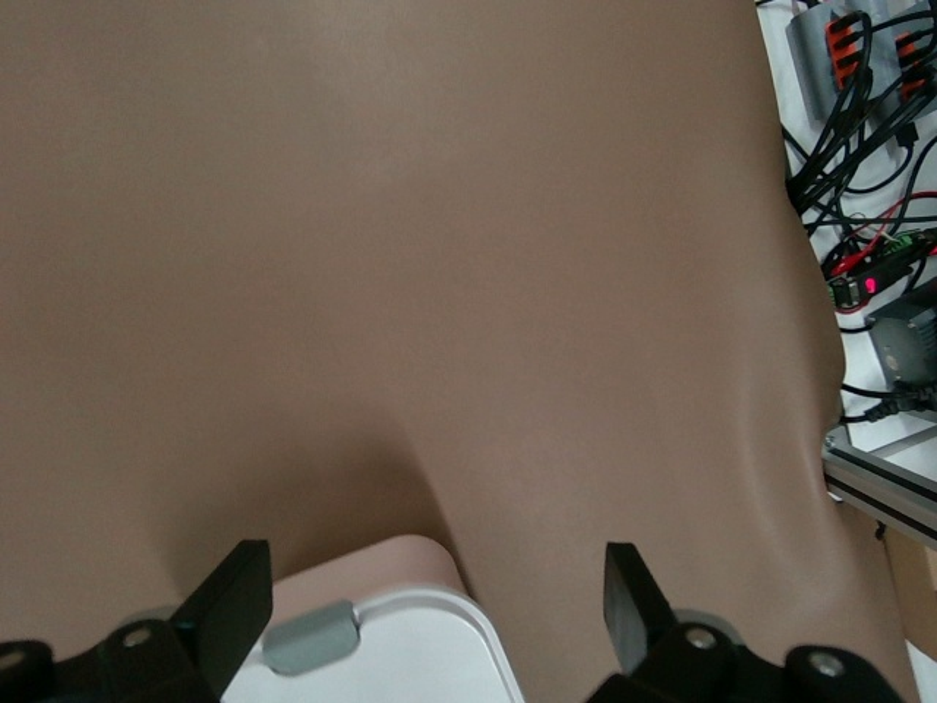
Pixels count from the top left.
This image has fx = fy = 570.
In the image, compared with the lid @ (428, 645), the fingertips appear higher.
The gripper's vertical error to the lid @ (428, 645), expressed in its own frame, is 0.161 metres down.
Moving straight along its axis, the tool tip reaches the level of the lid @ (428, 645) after 0.222 metres.
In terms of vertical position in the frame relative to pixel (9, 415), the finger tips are further down.
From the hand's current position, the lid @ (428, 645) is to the left.
